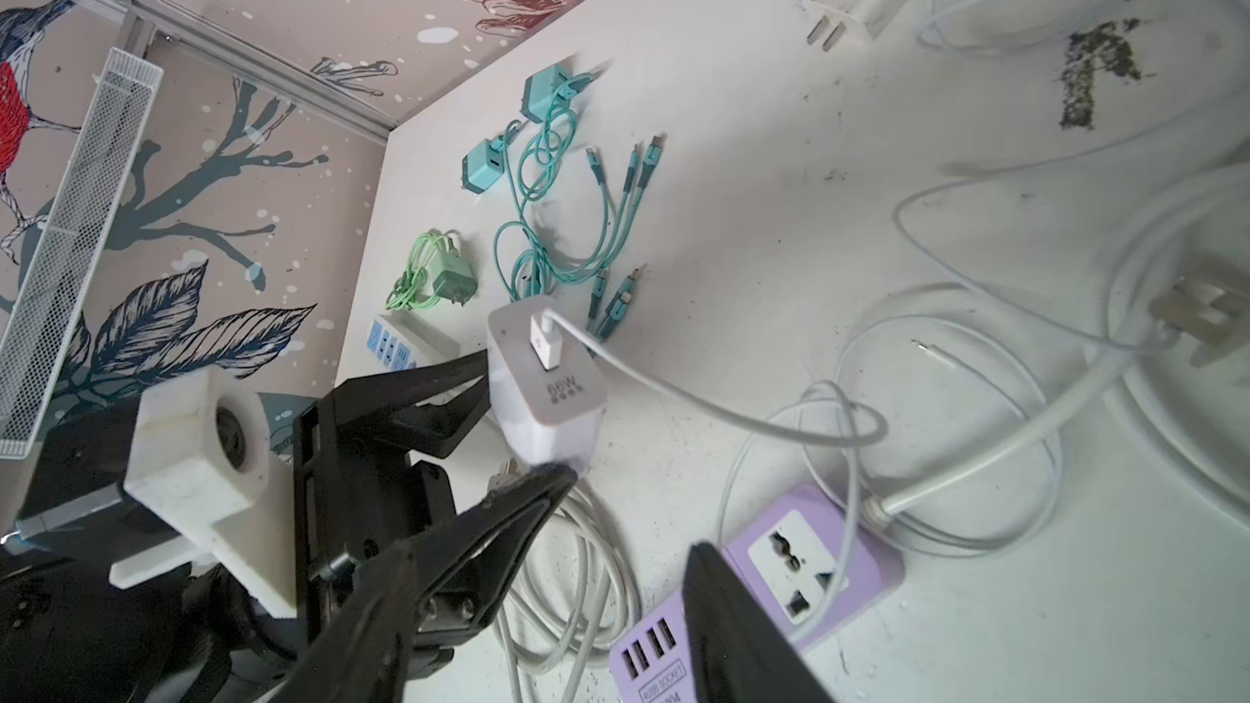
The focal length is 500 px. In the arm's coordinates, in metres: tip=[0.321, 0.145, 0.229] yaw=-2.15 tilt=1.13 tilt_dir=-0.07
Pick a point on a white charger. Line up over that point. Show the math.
White charger: pixel (547, 398)
Spot straight below the gripper: (863, 547)
Offset right in the image ≈ -0.039 m
Offset up in the image ≈ 0.043 m
Image right, in the arm's axes = (cos(yaw), sin(yaw)) = (cos(-2.15), sin(-2.15)) = (-0.547, -0.837)
Image up, in the arm's axes = (-sin(yaw), cos(yaw)) = (0.837, -0.547)
Move = offset right * image right + offset up * image up = -0.039 * (-0.547, -0.837) + 0.043 * (0.837, -0.547) = (0.057, 0.009) m
New position = tip + move = (0.321, 0.145) + (0.057, 0.009) = (0.378, 0.154) m
Distance to move = sqrt(0.057^2 + 0.009^2) = 0.058 m
Lined up before the move (within 0.02 m)? 0.058 >= 0.02, so no
